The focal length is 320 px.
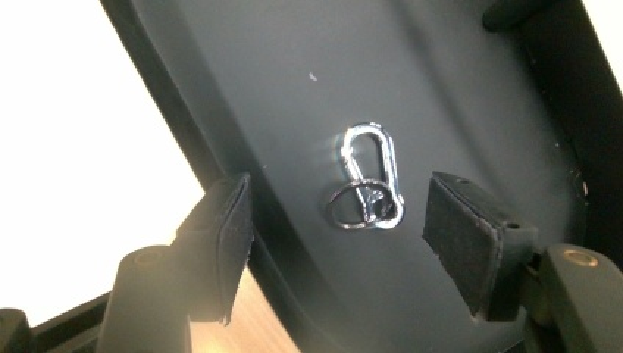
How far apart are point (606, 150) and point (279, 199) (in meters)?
0.14

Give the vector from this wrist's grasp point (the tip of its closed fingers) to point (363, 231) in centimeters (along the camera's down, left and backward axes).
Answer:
(2.0, -1.6, -4.1)

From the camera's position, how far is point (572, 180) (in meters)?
0.15

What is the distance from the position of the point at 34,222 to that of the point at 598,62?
249mm

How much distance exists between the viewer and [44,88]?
0.14m

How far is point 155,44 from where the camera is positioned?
0.14 m

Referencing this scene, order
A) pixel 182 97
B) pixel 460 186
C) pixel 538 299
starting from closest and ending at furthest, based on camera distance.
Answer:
pixel 538 299, pixel 460 186, pixel 182 97

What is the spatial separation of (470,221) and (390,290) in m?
0.09

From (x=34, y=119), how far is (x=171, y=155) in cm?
6.4

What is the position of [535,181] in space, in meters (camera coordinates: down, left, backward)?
(0.003, -0.108, -0.152)

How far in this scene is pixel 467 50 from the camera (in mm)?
145

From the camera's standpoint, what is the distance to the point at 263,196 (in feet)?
0.49

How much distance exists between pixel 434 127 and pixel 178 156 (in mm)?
120

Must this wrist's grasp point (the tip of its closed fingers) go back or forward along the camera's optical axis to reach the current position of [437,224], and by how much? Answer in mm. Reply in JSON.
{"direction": "back", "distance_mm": 18}

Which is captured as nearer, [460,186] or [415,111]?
[460,186]

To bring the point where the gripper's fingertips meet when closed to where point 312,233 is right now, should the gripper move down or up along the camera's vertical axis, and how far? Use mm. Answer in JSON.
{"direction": "down", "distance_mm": 21}

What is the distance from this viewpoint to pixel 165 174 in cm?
14.8

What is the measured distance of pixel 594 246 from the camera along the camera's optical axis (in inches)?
5.92

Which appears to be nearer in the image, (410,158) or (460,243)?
(460,243)

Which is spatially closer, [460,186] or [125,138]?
[460,186]

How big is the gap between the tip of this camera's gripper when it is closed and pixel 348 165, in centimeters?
4.0

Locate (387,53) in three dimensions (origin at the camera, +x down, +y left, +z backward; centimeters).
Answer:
(-5.6, -3.5, -14.5)

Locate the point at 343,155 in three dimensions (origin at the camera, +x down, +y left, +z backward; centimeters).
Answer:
(-1.0, -1.5, -14.9)

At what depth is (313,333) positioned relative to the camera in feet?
0.51

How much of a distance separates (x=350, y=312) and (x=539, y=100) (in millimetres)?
135

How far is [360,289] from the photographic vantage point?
0.510 ft

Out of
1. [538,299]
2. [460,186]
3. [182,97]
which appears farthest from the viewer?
[182,97]
